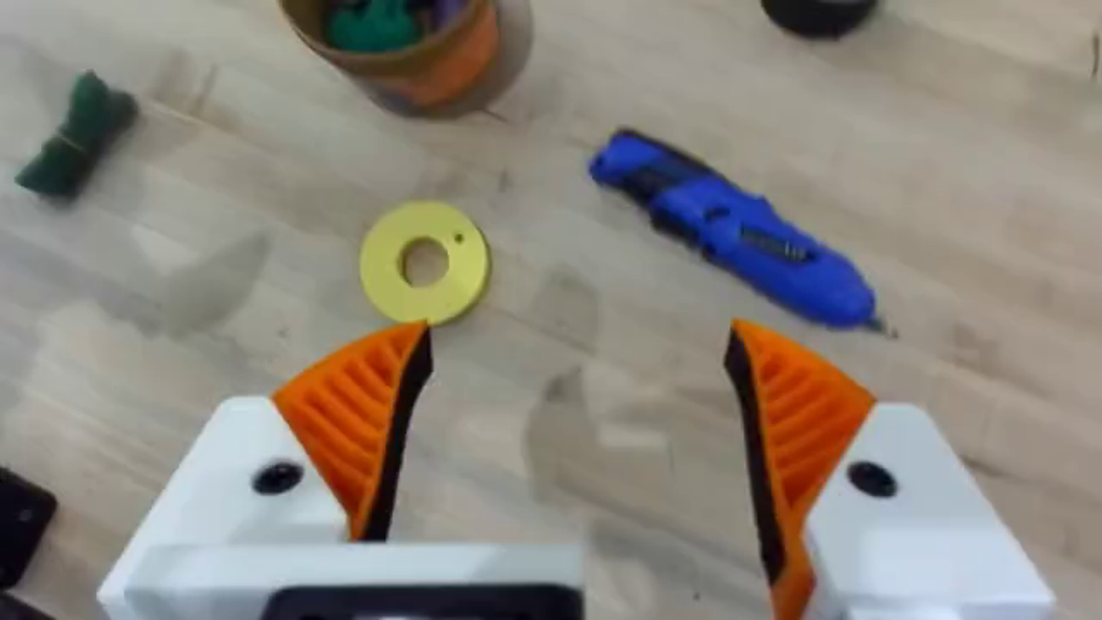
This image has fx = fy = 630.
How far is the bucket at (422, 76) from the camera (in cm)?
44.2
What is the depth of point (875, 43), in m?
0.469
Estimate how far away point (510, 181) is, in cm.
46.7
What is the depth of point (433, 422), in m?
0.444
